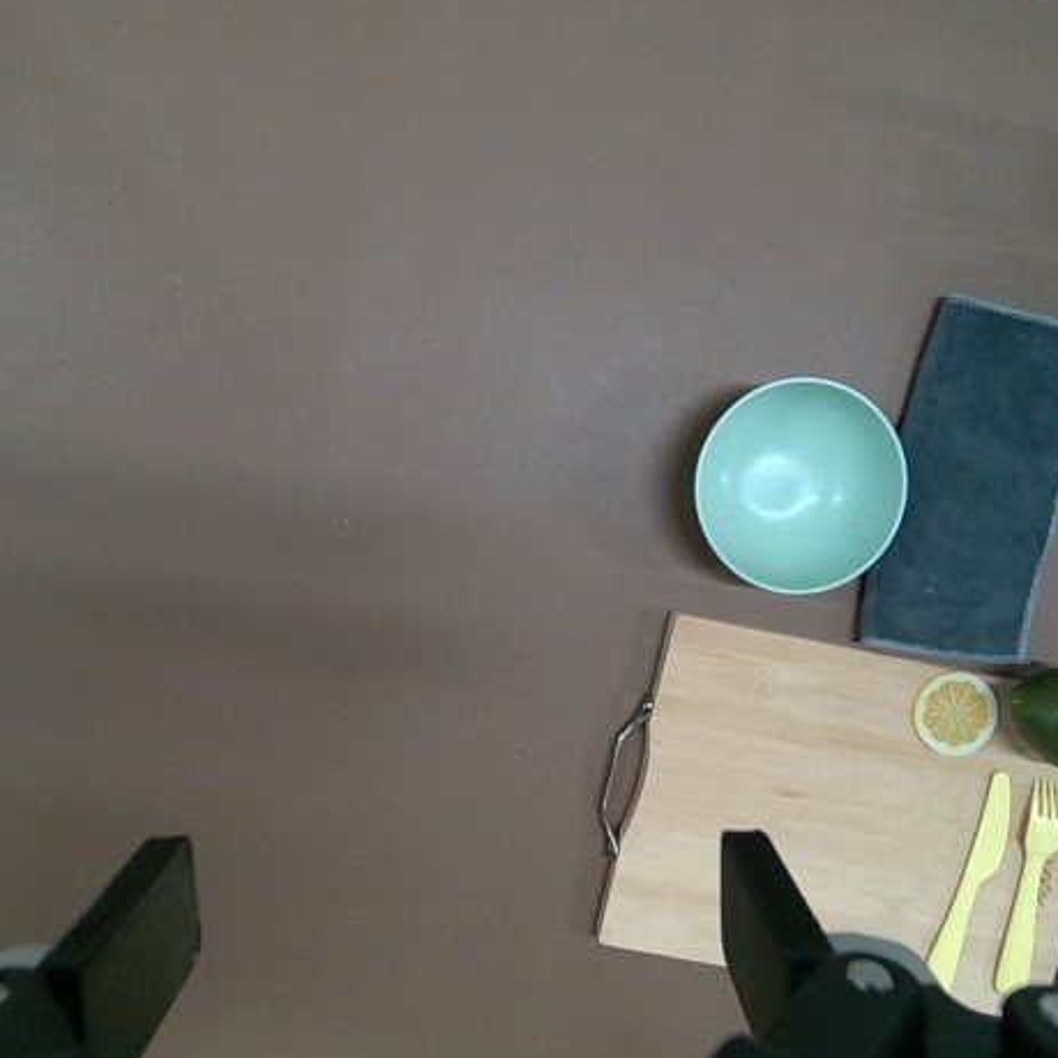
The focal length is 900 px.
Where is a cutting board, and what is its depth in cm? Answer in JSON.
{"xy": [782, 736], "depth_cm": 60.1}
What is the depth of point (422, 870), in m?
0.609
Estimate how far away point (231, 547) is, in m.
0.583
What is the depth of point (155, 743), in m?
0.593
